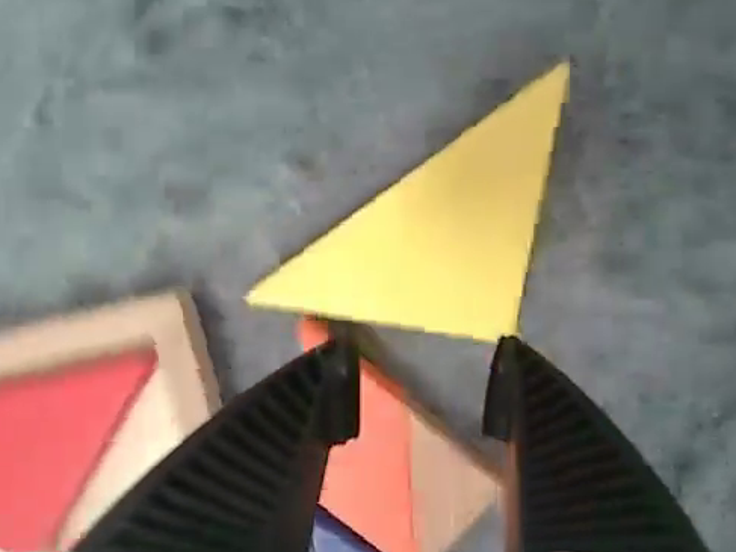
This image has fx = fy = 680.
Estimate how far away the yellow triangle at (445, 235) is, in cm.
17.4
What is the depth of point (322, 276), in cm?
17.8
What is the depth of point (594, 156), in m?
0.17
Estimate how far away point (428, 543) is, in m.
0.18
